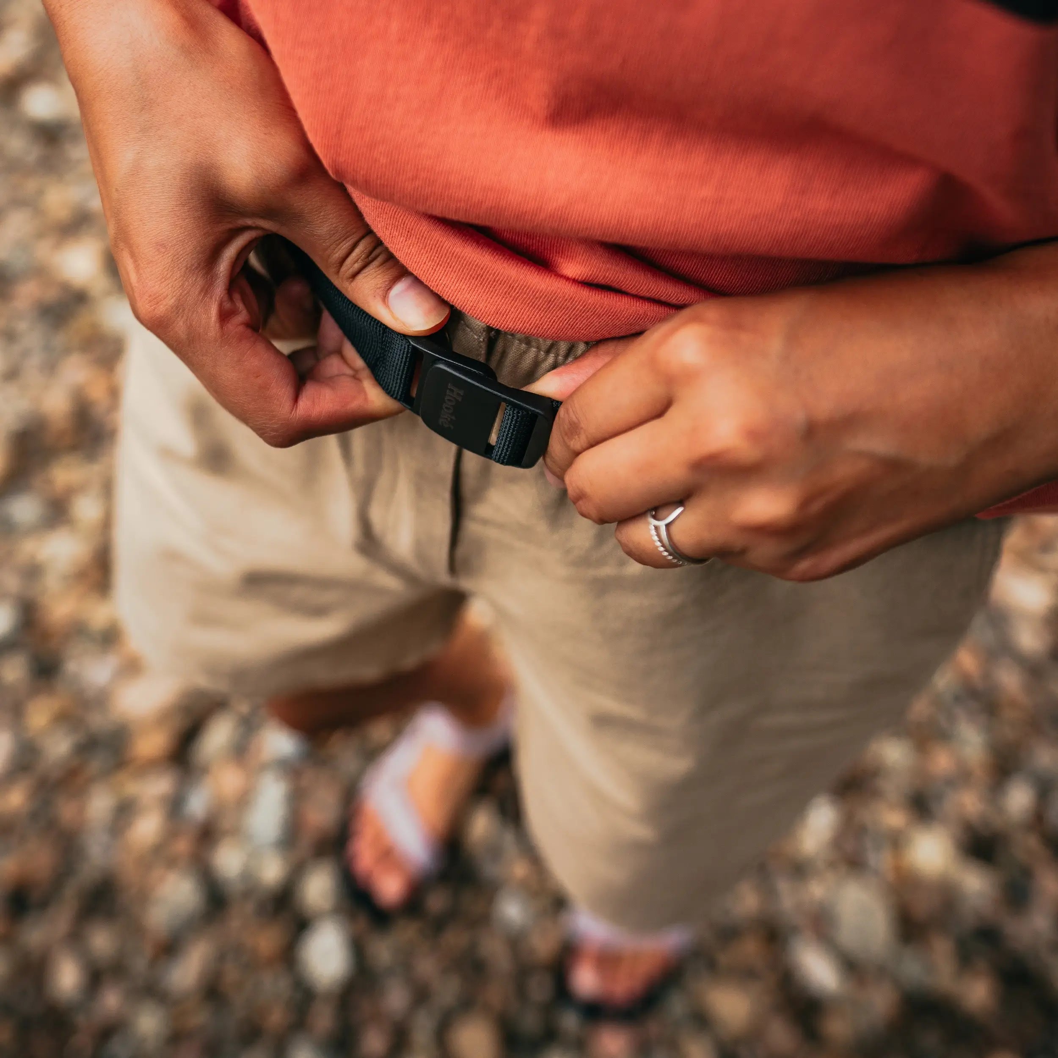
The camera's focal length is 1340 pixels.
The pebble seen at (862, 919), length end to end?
63 millimetres
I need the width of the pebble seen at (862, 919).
45 millimetres
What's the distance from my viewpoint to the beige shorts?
582 millimetres
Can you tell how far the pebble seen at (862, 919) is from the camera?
908 millimetres
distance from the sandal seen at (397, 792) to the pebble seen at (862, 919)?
330 millimetres
